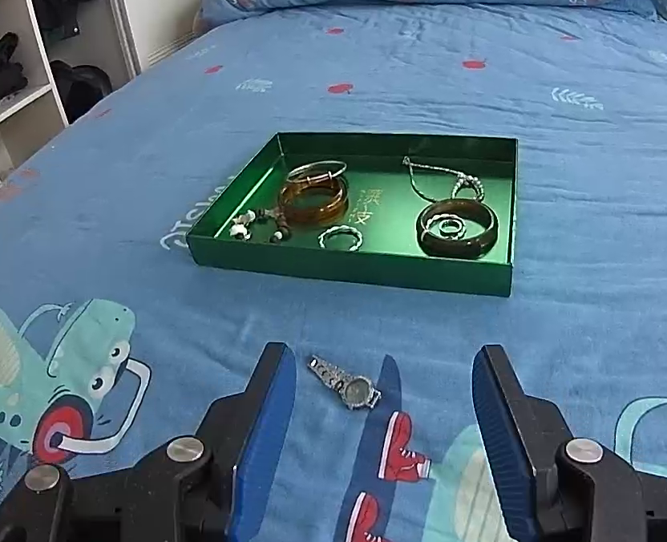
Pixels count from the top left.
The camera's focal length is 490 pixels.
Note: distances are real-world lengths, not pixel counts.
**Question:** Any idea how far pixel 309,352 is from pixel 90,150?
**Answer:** Roughly 65.1 cm.

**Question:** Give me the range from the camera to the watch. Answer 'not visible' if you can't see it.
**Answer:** Roughly 34.7 cm.

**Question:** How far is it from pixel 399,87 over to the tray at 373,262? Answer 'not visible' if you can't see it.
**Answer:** Roughly 46.4 cm.

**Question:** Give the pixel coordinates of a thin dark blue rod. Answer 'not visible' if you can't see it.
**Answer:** not visible

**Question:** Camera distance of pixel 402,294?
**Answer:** Roughly 40.2 cm.

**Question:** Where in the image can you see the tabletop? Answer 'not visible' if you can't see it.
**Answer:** not visible

